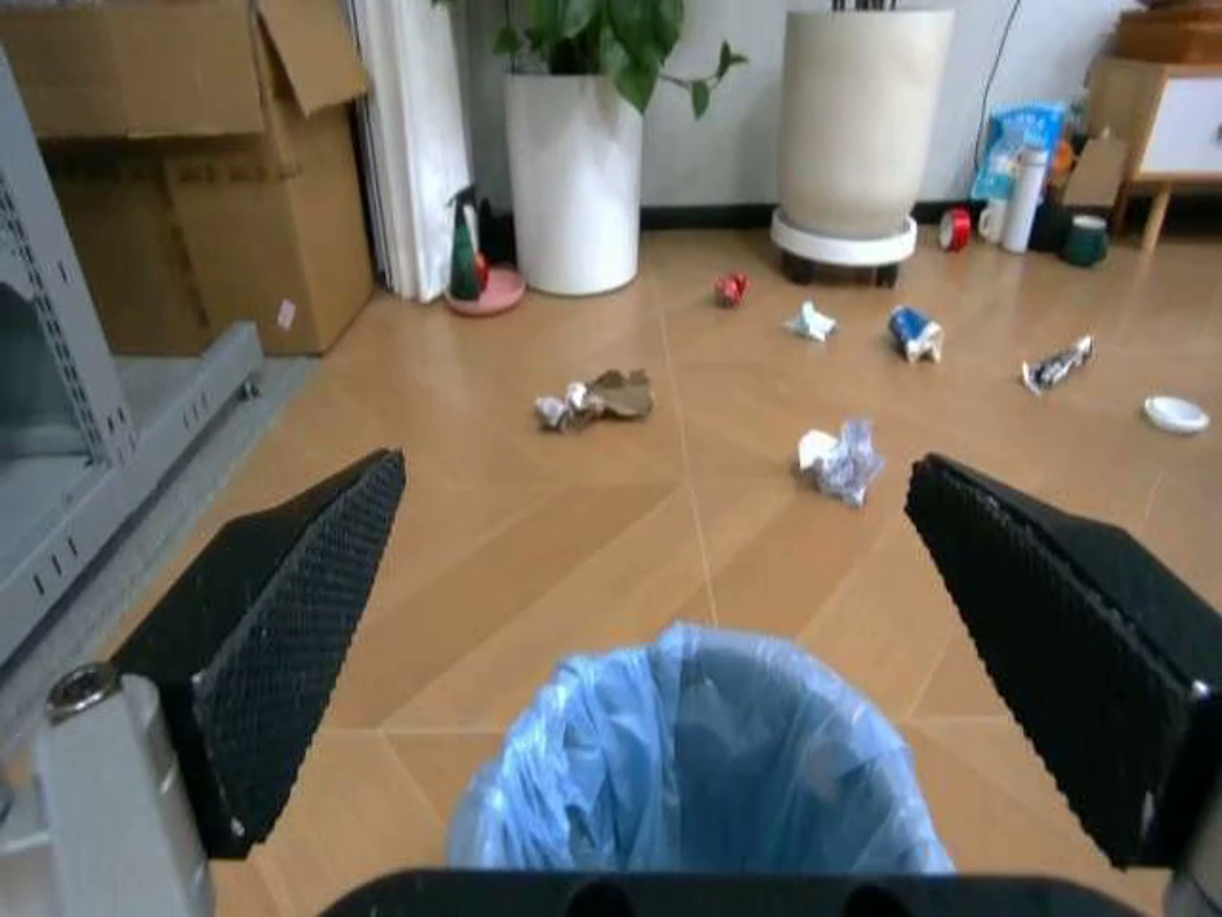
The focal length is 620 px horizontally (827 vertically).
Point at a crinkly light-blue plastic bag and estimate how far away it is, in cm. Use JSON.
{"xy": [697, 749], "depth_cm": 43.8}
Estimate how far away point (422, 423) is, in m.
1.138
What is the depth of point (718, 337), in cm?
140.5
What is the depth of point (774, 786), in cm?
41.5
